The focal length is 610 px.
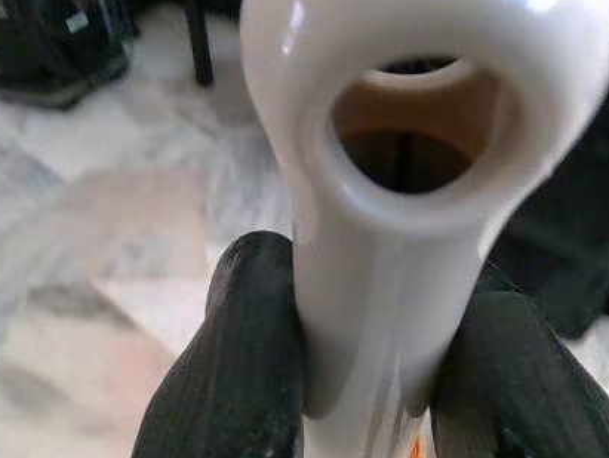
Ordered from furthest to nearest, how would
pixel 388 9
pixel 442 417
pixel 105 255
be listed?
pixel 105 255, pixel 442 417, pixel 388 9

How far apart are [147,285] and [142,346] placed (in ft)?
0.401

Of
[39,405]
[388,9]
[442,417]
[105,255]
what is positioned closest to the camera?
[388,9]

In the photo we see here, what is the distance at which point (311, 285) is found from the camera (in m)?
0.072

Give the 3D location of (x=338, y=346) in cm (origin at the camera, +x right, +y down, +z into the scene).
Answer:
(0.4, 1.5, 7.6)

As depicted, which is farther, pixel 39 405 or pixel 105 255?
pixel 105 255

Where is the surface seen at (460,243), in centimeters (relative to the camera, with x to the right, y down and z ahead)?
(1.6, 0.1, 6.0)

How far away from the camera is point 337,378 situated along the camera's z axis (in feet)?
0.264

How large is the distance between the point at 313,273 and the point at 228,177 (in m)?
1.185

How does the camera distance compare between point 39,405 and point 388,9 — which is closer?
point 388,9

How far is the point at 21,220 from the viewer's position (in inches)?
45.53

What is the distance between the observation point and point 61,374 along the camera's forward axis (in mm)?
939

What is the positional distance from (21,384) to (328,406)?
972mm

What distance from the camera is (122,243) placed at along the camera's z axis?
1.116 metres

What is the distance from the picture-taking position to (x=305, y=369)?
8.3cm

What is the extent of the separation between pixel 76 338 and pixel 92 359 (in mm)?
52

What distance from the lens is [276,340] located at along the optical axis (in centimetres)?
7.9

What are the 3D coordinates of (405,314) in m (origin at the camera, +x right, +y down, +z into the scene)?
(0.011, 0.010, 0.066)

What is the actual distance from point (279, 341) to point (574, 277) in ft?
2.856

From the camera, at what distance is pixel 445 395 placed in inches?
2.99

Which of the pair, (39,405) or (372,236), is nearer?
(372,236)

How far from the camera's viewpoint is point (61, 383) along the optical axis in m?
0.930
